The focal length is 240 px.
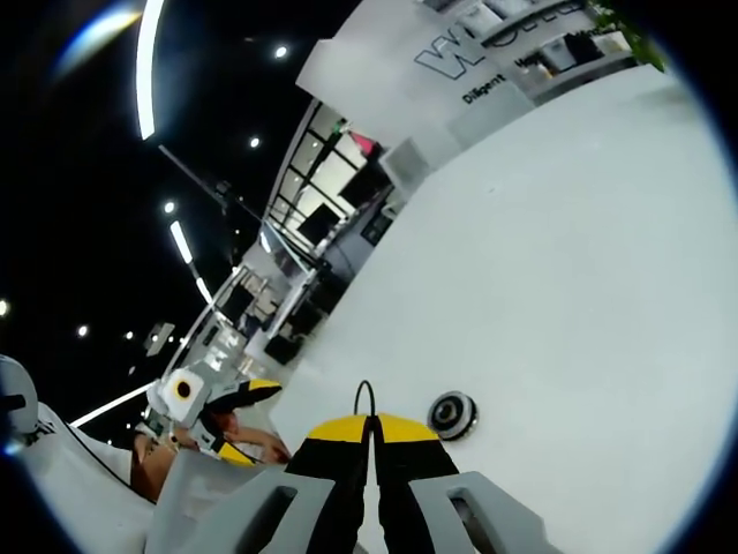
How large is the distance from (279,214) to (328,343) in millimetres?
5198

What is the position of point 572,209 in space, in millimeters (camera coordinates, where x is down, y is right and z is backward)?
(-106, 249, -212)

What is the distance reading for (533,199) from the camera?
0.963 ft

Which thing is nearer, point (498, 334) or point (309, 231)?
point (498, 334)

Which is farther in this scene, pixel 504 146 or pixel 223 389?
pixel 504 146

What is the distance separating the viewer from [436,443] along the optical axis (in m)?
0.073

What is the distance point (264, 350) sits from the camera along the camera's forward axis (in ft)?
12.069

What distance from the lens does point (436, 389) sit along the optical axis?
227 millimetres

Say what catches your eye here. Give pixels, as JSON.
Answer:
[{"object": "ring", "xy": [364, 394]}]

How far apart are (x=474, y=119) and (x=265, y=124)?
122.24 inches

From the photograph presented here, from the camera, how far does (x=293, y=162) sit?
3764mm

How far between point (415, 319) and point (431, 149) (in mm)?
2303

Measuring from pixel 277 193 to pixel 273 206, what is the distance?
0.486m

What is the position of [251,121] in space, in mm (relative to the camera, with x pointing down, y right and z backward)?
(-2355, -1631, -2394)

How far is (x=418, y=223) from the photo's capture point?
0.664 metres

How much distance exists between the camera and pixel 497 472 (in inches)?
4.73

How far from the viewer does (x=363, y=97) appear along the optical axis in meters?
1.853

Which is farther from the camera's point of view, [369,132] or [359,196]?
[359,196]
